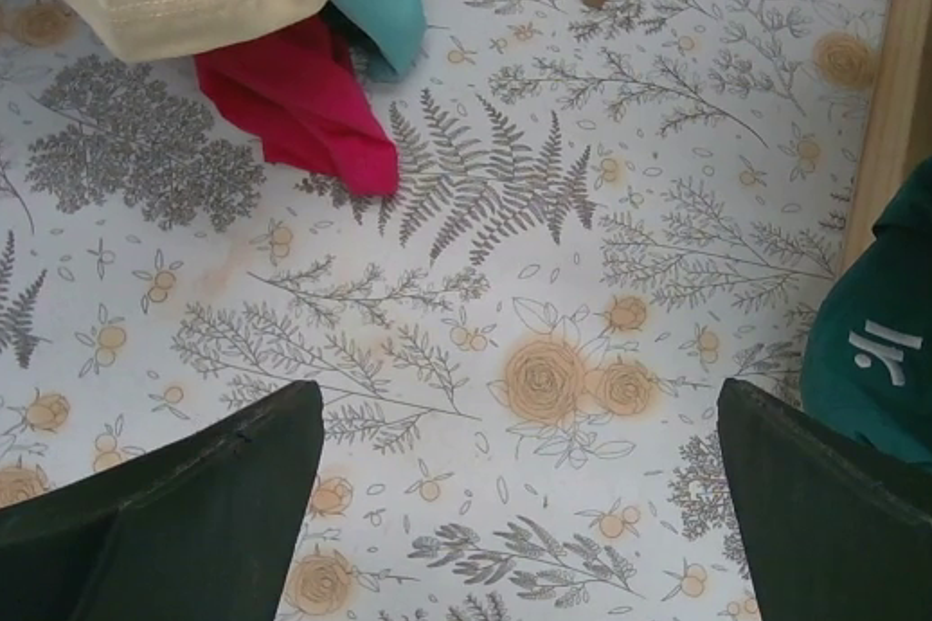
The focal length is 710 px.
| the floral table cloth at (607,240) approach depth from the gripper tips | 18.9 cm |
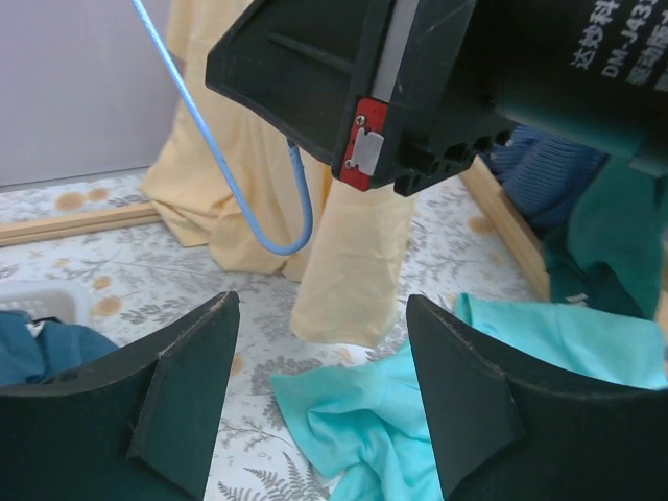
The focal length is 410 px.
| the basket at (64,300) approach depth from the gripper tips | 14.8 cm |
